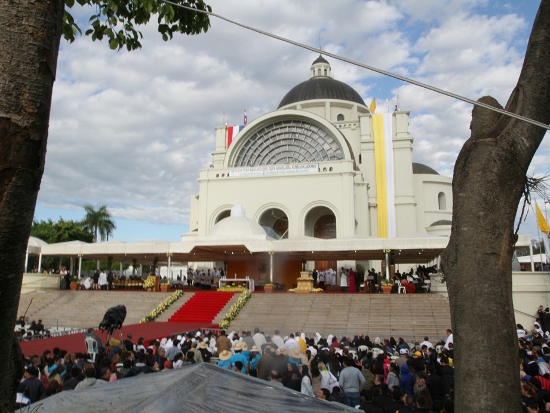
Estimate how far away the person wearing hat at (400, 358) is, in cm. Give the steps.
Endpoints: (407, 349), (398, 366)
True size ≈ 32.7 cm
Size in pixels = √((407 - 398)² + (366 - 349)²) = 19 px
Focal length ≈ 450 px
Distance from the camera = focal length · true size / size in pixels = 450 · 32.7 / 19 = 774.5 cm
